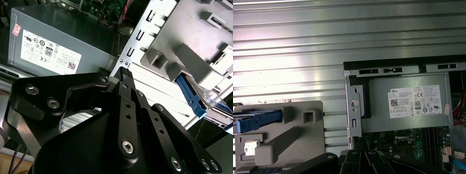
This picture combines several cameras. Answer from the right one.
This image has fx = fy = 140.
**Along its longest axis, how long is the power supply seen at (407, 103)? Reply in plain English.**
Measured end to end, the power supply seen at (407, 103) is approximately 120 mm.

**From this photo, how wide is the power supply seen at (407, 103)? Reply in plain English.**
The true width of the power supply seen at (407, 103) is 78 mm.

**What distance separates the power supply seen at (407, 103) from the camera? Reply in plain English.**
The range from the camera to the power supply seen at (407, 103) is 208 mm.

